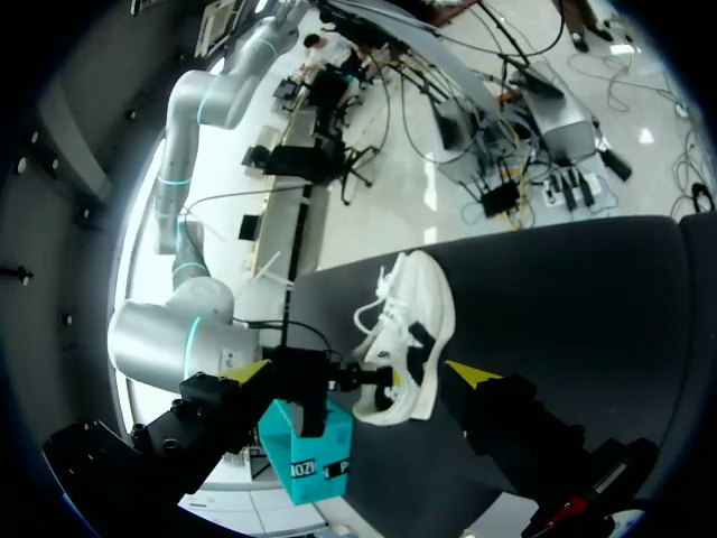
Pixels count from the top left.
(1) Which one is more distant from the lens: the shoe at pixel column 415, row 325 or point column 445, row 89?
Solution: Point column 445, row 89.
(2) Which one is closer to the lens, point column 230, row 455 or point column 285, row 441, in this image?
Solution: Point column 285, row 441.
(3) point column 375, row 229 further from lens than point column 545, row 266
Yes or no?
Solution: Yes.
